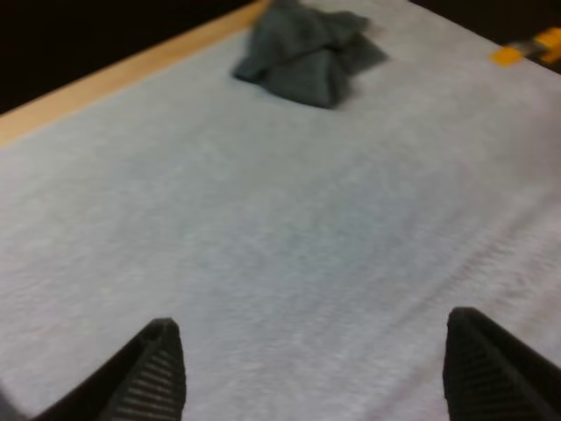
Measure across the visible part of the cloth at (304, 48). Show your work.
Real size ≈ 14.8 cm
Edge pixels: (254, 27), (358, 72)
Size in the image = √((358 - 254)² + (72 - 27)²) = 113 px
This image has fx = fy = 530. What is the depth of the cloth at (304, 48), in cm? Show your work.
Distance from the camera = focal length · real size / size in the image = 530 · 14.8 / 113 = 69.4 cm
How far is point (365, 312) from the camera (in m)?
0.45
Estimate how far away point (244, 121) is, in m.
0.60
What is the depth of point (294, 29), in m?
0.66
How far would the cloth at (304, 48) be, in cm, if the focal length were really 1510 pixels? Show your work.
Distance from the camera = focal length · real size / size in the image = 1510 · 14.8 / 113 = 197.8 cm
